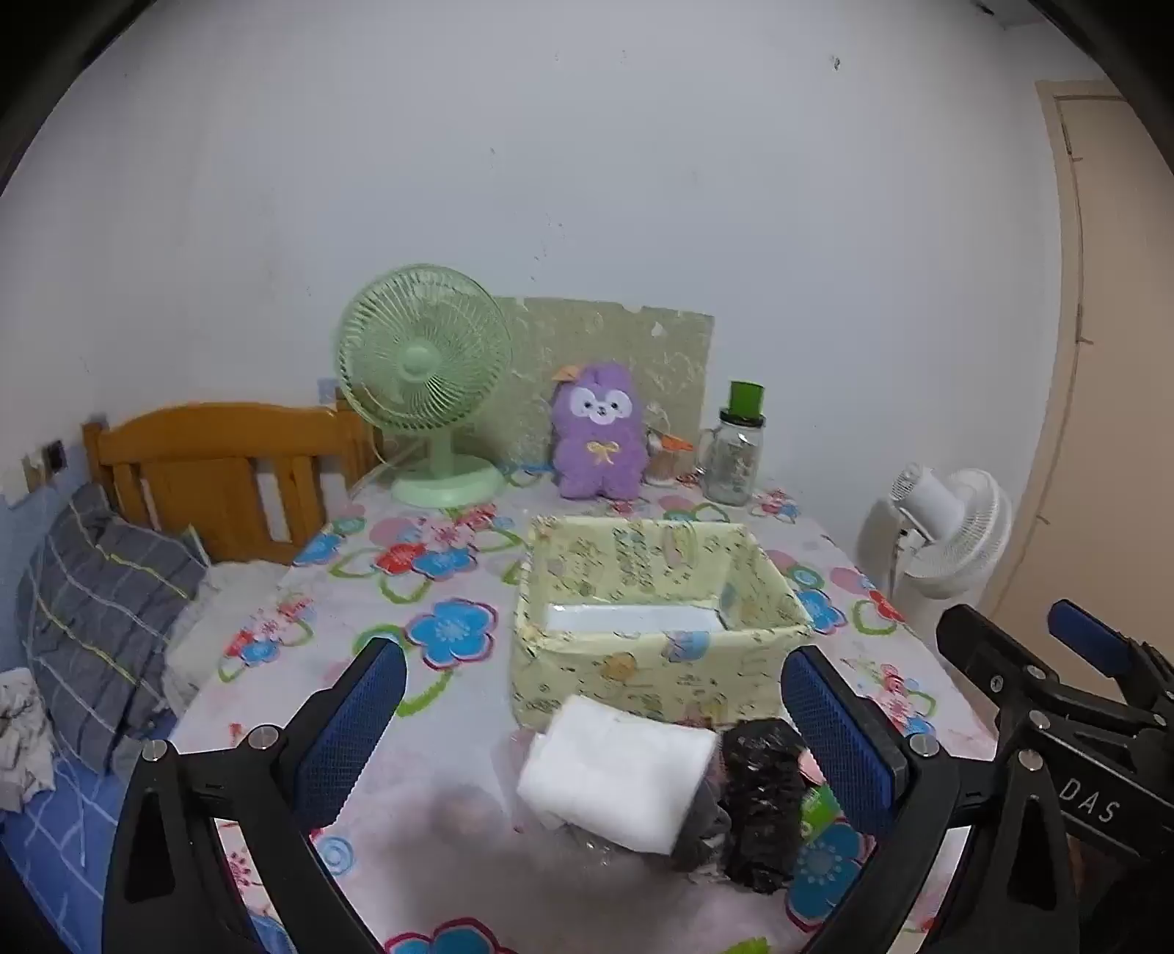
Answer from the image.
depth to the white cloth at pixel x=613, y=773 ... 19.9 cm
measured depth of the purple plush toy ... 63.8 cm
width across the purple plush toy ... 13.3 cm
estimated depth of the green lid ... 61.5 cm
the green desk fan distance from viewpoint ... 46.0 cm
